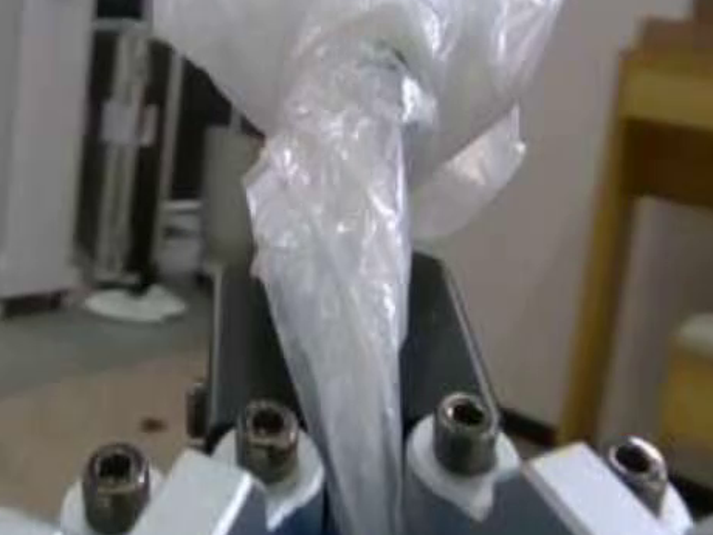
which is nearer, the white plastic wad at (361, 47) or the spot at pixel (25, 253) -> the white plastic wad at (361, 47)
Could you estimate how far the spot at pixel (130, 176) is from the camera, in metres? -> ~2.55 metres
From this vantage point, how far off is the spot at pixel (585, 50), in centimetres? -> ~201 centimetres
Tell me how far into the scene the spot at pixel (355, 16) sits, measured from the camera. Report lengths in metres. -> ~0.13 metres
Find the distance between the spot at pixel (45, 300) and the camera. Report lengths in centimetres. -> ~224 centimetres
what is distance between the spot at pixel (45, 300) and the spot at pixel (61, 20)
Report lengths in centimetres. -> ~64 centimetres
